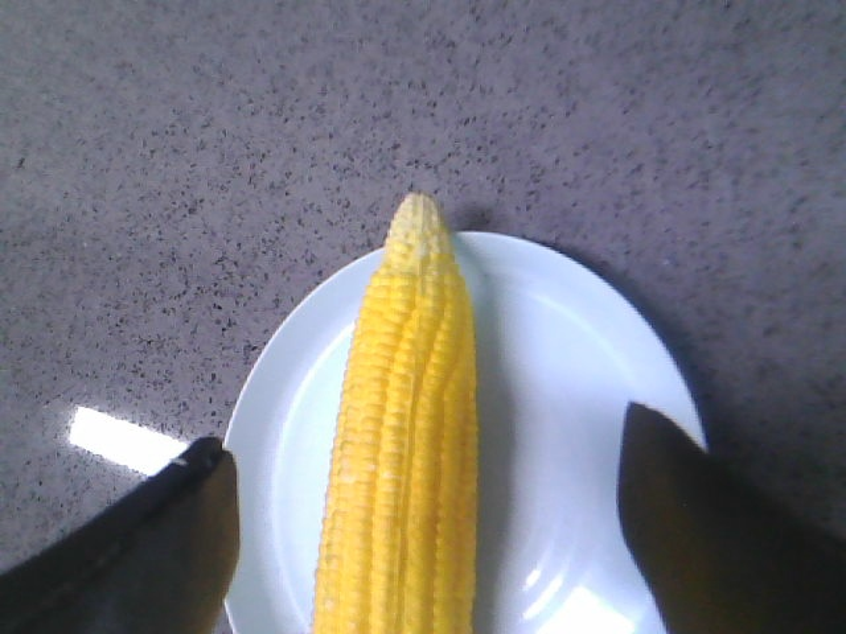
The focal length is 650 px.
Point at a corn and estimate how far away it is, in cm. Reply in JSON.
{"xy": [398, 540], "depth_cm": 19.1}
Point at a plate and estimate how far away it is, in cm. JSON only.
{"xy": [569, 353], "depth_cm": 21.9}
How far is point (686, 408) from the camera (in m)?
0.182
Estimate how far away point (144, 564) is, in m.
0.083
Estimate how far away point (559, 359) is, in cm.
22.2
